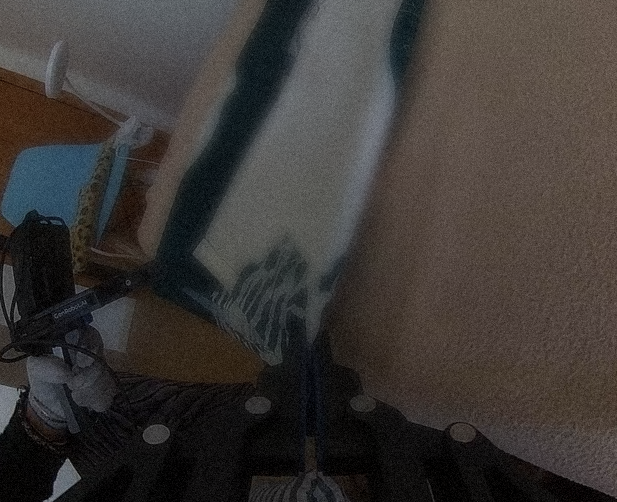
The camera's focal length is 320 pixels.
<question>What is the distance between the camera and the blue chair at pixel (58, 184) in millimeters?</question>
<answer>817 millimeters.</answer>
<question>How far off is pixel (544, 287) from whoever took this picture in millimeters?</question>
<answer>80 millimeters.</answer>
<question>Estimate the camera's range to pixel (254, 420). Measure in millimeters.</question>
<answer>73 millimeters.</answer>
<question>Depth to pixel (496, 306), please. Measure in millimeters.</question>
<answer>91 millimeters.</answer>
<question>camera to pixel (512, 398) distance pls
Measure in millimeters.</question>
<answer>77 millimeters.</answer>
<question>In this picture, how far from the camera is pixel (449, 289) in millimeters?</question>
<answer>104 millimeters.</answer>
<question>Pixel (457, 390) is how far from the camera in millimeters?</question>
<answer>91 millimeters.</answer>
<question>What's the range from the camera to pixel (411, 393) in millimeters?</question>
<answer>102 millimeters.</answer>
